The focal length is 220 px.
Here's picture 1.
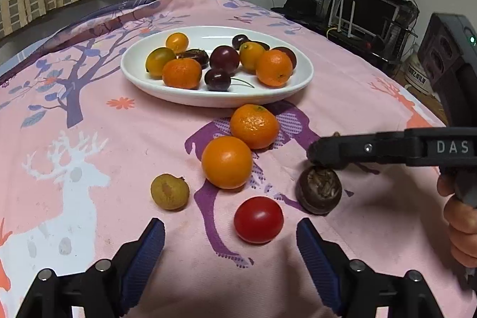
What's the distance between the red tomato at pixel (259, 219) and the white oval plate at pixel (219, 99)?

11.3 centimeters.

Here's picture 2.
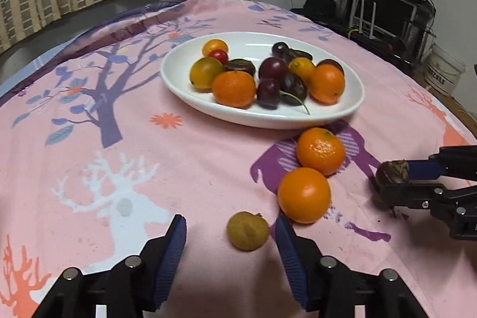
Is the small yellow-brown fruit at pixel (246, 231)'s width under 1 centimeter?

Nope.

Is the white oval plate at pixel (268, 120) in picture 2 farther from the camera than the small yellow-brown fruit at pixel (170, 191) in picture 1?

Yep.

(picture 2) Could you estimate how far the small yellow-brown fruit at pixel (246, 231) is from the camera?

12.6 centimeters.

